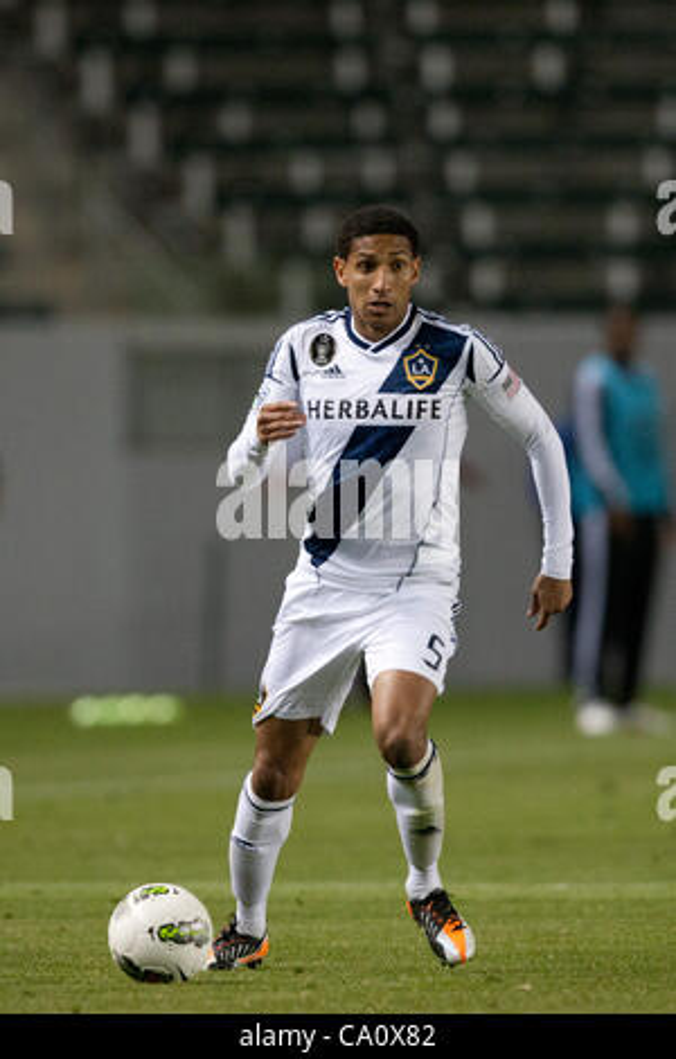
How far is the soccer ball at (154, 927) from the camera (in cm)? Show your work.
Edges: (107, 933), (213, 933)
Actual size: about 28.0 cm
Apparent size = 213 - 107 = 106 px
Focal length: about 4500 px
Depth = focal length * actual size / apparent size = 4500 * 28.0 / 106 = 1188.7 cm
